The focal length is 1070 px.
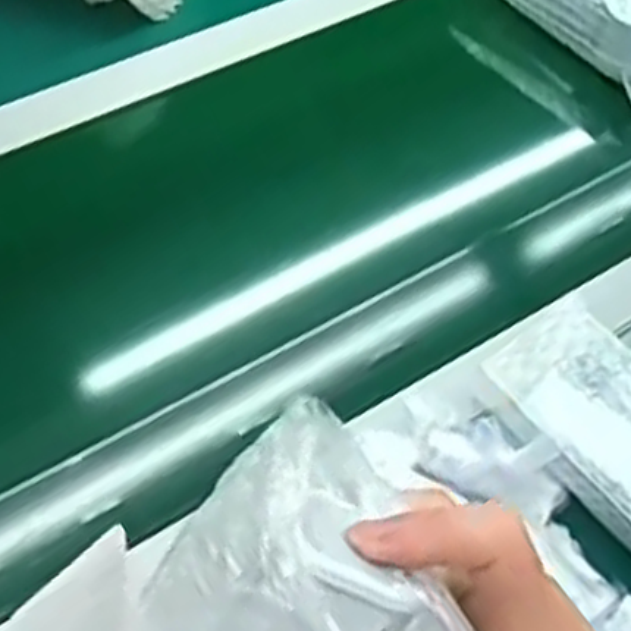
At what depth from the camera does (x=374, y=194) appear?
103.5 centimetres

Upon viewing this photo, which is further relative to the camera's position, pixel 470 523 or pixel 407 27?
pixel 407 27

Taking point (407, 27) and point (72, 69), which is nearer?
point (72, 69)

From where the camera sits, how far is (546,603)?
288mm

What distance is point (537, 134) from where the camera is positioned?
37.14 inches

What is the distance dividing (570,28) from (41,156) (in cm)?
47.6

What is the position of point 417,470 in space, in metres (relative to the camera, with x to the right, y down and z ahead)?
(0.058, 0.087, 0.618)

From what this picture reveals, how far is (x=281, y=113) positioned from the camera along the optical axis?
39.67 inches

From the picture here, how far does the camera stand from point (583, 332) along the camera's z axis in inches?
24.78

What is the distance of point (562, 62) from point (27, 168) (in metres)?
0.480

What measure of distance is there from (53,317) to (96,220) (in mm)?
104

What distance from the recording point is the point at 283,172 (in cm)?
103.6

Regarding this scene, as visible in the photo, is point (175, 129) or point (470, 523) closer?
point (470, 523)

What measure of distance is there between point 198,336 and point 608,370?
0.561 m

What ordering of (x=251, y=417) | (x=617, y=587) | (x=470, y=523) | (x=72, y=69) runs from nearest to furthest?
(x=470, y=523), (x=617, y=587), (x=251, y=417), (x=72, y=69)

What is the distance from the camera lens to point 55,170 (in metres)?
0.972

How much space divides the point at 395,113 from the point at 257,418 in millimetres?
431

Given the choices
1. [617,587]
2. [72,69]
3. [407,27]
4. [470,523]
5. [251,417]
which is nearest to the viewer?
[470,523]

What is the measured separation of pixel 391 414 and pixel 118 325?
47.7 cm

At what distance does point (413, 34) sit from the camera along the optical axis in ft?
3.090

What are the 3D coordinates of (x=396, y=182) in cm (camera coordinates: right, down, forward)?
(7.8, -12.8, 102.4)

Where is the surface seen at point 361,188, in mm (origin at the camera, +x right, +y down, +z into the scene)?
(45, -124, 1035)

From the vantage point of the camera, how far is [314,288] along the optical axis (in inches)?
42.81
